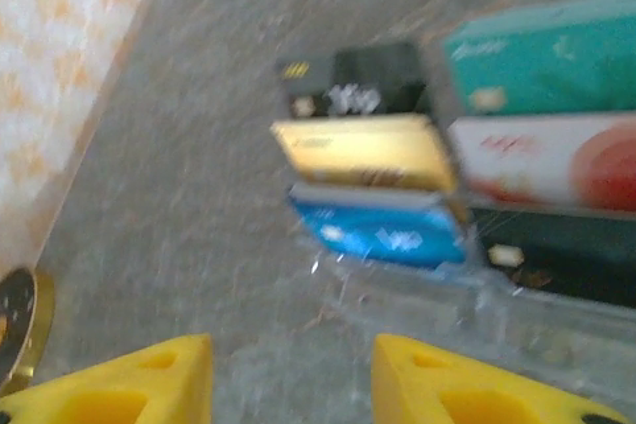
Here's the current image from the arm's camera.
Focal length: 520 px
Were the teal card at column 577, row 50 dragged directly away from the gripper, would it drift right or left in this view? Right
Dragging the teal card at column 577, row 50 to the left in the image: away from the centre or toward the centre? Toward the centre
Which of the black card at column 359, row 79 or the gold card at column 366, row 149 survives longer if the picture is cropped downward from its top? The gold card
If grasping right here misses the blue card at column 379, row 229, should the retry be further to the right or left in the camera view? Right
